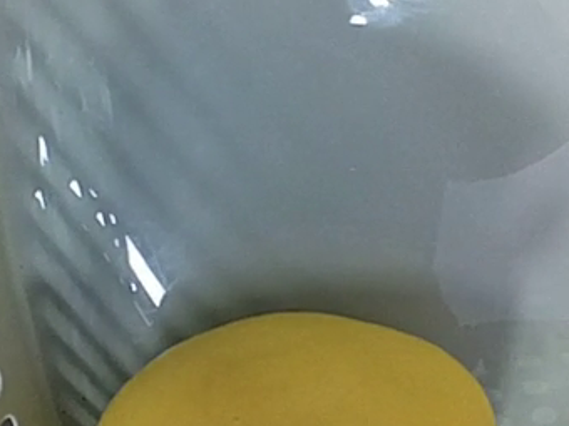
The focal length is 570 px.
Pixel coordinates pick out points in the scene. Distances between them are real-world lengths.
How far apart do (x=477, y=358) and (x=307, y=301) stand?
4.5 cm

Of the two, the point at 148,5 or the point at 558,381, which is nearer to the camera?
the point at 148,5

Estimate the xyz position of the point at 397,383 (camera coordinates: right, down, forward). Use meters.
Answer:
(0.019, 0.029, 0.092)

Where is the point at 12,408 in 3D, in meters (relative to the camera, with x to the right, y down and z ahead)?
(-0.065, 0.047, 0.120)

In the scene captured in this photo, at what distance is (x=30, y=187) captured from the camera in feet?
0.390

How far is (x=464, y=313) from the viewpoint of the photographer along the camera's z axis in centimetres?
12.5

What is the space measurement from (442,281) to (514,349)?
0.028m

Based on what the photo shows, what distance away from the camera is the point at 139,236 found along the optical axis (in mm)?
121

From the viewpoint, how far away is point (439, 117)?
0.364ft

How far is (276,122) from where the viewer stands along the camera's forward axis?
11.2cm

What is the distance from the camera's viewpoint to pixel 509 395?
132 mm

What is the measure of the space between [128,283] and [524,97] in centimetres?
9.5

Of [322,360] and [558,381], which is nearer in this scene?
[322,360]

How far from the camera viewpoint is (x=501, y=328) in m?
0.126

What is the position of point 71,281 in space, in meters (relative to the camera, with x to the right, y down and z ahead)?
(-0.050, 0.016, 0.126)

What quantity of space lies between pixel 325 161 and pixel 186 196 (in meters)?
0.030

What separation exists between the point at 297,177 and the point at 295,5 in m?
0.035

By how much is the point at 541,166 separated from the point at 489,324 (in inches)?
1.54

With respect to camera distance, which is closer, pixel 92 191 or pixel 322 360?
pixel 322 360

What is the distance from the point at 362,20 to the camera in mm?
105

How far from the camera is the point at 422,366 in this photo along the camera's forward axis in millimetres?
97
